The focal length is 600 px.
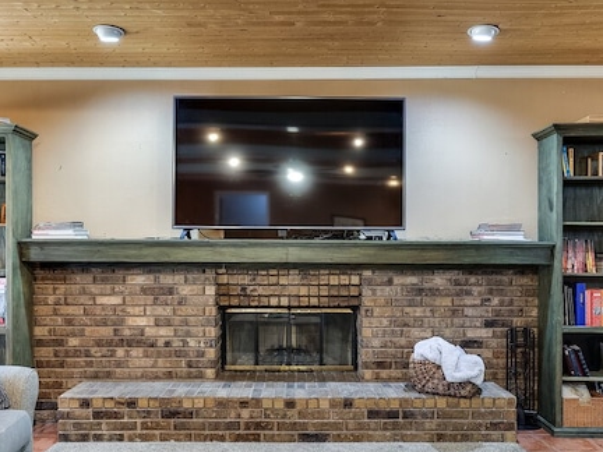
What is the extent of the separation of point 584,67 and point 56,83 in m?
3.66

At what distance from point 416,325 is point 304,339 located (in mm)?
796

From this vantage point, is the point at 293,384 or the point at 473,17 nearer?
the point at 473,17

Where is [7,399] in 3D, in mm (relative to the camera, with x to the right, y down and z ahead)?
(-1405, 831, 2789)

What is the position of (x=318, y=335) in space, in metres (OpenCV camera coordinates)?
(0.12, 0.79, 4.31)

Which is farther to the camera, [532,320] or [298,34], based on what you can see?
[532,320]

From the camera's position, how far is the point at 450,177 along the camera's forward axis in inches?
167

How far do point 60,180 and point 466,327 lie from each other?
9.82ft

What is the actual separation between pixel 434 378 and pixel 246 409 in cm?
118

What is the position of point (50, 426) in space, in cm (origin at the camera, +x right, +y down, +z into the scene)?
(-169, 135, 393)

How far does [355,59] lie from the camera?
4022mm

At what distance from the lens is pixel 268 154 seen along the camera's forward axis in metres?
4.06

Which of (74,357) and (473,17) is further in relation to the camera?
(74,357)

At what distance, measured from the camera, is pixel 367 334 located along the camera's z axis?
409 centimetres

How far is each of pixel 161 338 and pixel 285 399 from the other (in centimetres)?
100

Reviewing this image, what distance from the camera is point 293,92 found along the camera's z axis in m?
4.25

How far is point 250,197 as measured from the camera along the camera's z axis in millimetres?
4026

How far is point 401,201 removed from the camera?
4075 mm

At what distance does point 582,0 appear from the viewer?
10.1ft

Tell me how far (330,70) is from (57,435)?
3007 millimetres

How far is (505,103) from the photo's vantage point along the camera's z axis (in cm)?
426
